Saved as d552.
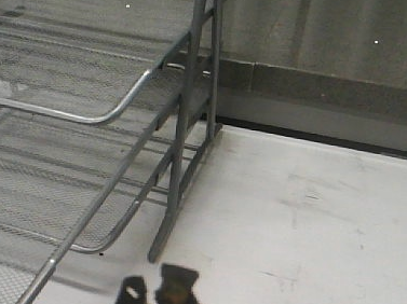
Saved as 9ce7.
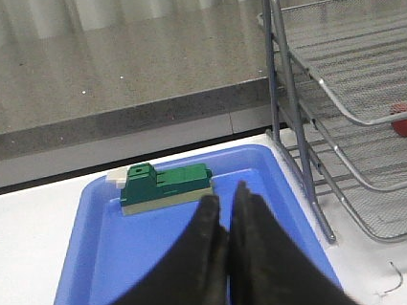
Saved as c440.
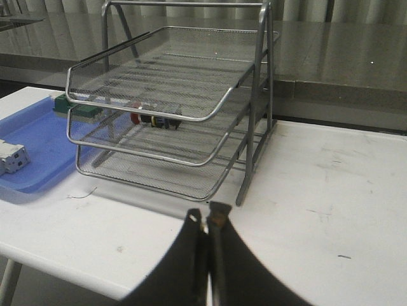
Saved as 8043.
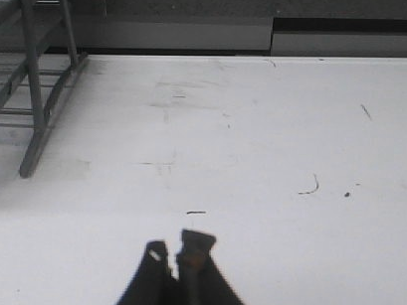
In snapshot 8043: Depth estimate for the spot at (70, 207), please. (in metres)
About 0.391 metres.

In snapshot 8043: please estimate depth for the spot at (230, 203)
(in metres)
I'd estimate 0.404 metres.

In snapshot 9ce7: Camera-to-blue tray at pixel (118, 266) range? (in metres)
About 0.535 metres from the camera.

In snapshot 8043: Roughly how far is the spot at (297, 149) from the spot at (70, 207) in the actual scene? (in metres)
Close to 0.222 metres.

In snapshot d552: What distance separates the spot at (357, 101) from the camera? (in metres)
Roughly 0.683 metres from the viewpoint.

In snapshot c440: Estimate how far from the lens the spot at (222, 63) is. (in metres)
Estimated at 0.576 metres.

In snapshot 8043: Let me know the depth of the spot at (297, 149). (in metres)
Approximately 0.481 metres.

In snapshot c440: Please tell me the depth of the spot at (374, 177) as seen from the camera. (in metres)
Approximately 0.526 metres.

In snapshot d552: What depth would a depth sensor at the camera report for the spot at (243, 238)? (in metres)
That's 0.536 metres.

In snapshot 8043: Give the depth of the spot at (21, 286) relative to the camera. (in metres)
About 0.318 metres from the camera.

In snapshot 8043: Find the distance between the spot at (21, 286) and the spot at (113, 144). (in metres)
Somewhere around 0.188 metres.

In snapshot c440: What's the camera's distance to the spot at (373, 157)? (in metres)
About 0.572 metres.

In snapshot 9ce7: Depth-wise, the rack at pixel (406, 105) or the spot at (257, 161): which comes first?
Going with the rack at pixel (406, 105).

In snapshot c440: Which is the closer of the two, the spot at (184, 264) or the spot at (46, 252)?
That would be the spot at (184, 264).

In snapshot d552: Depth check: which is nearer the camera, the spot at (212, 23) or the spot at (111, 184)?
Should be the spot at (111, 184).

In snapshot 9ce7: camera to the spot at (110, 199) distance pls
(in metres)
Estimated at 0.650 metres.

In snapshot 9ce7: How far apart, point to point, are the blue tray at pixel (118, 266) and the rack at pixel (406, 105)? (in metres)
It comes to 0.345 metres.

